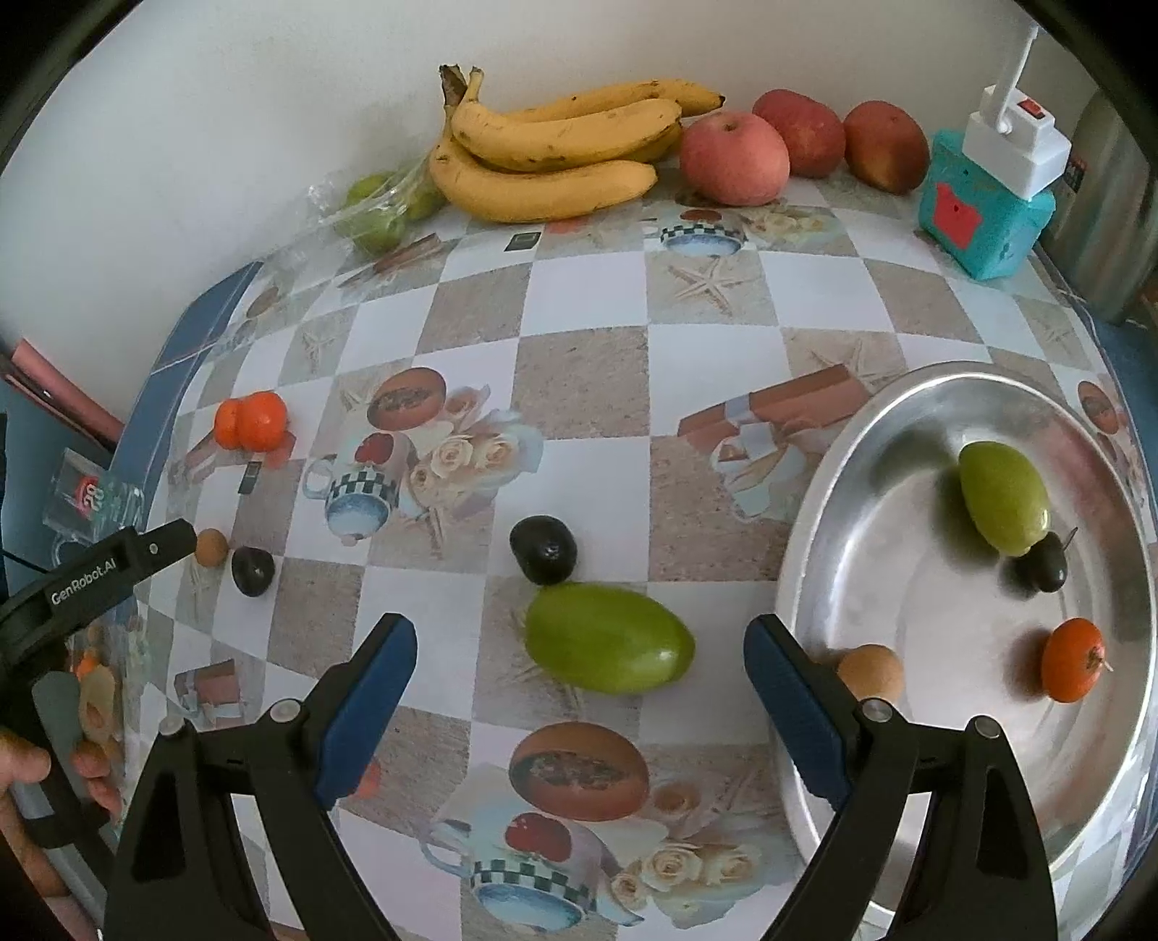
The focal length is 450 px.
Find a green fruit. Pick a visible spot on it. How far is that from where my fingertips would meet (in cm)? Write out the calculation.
Where the fingertips would meet: at (581, 620), depth: about 12.9 cm
Green fruit: at (601, 638), depth: about 13.3 cm
Ahead = object depth - fingertip depth = 13.3 - 12.9 = 0.4 cm
Right of the fingertips: about 0.6 cm
Down from the fingertips: about 0.7 cm
Total distance = sqrt(ahead^2 + right^2 + down^2) = sqrt(0.4^2 + 0.6^2 + 0.7^2) = 1.0 cm
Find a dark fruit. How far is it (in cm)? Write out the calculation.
Position in the image: (544, 547)
Opposite edges: (517, 562), (572, 535)
Size in the image = sqrt((572 - 517)^2 + (562 - 535)^2) = 61 px
Physical size: about 2.2 cm
Depth = focal length * physical size / size in the image = 450 * 2.2 / 61 = 16.2 cm
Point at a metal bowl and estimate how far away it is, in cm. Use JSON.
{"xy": [886, 560], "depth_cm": 14.2}
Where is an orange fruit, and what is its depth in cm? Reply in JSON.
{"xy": [263, 410], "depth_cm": 22.2}
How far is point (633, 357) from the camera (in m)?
0.200
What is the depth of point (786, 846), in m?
0.112
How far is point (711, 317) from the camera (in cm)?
19.9
